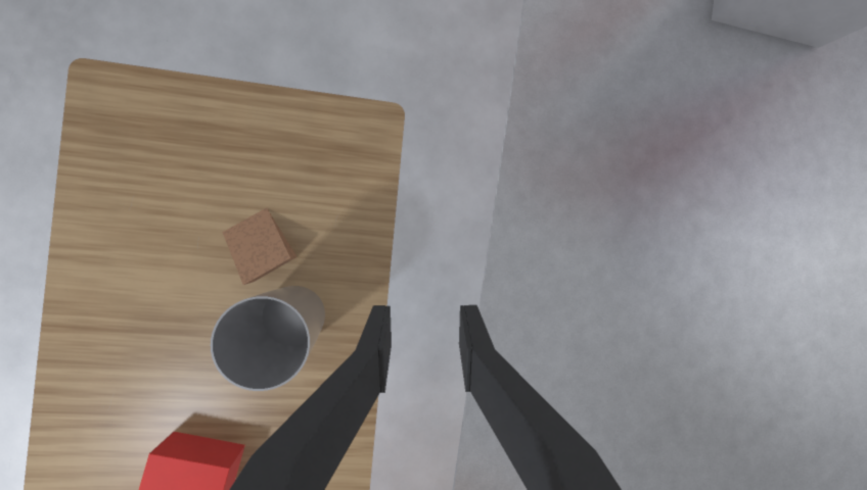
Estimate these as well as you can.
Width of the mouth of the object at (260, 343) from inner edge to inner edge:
6 cm
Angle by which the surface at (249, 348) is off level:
88 deg
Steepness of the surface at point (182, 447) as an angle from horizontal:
90 deg
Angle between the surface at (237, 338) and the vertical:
2 deg
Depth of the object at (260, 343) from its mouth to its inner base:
10 cm
